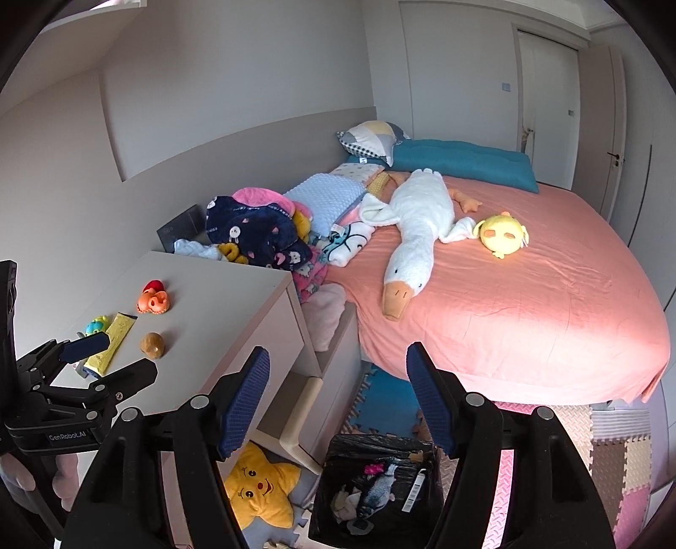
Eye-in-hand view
The surface at (360,359) and the yellow star plush at (262,485) differ in depth, and the closer of them is the yellow star plush at (262,485).
The surface at (418,470) lies at a distance from the yellow star plush at (262,485) of about 529 mm.
From where the picture was taken, the surface at (418,470) is about 692 mm away.
The surface at (537,318) sits 612 mm from the camera.
The range from the camera to the surface at (129,390) is 107 mm.
The estimated depth of the surface at (420,475) from the camera is 655 mm.
The difference in camera distance, the surface at (541,192) minus the surface at (329,343), is 614 mm.
The distance from the surface at (537,318) to the surface at (329,343) is 639 mm.
